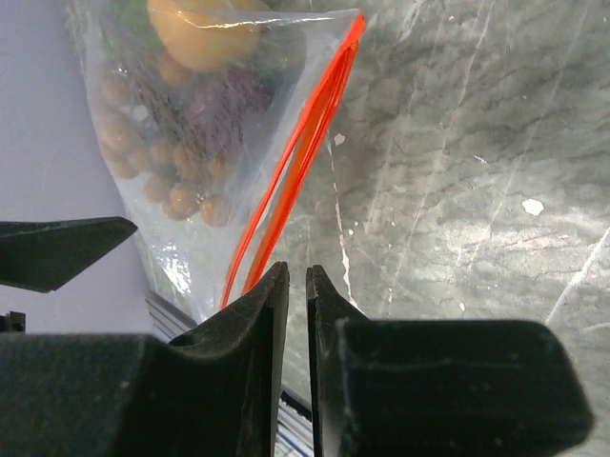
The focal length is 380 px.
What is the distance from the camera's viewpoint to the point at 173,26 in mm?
222

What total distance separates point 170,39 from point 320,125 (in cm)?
15.2

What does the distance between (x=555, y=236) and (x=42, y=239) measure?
24.8 cm

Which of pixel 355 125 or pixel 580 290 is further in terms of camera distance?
pixel 355 125

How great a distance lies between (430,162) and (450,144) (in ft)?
0.046

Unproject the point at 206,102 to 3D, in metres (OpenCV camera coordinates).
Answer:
(-0.069, -0.081, 0.244)

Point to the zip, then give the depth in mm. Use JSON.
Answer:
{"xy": [295, 162], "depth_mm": 145}

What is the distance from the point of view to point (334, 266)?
0.270 meters

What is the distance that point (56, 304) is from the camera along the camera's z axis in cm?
61.2

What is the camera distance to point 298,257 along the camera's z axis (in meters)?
0.299

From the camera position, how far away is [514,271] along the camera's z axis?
17.5 cm

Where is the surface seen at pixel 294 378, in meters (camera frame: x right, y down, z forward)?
(-0.017, 0.154, 0.376)

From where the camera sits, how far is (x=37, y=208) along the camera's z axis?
0.573 metres

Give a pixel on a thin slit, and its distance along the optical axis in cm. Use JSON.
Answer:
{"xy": [281, 206], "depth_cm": 15.9}

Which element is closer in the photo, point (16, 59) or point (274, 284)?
point (274, 284)

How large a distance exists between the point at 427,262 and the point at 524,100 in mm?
95

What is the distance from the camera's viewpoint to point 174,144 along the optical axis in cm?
27.4

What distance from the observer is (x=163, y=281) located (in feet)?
1.975
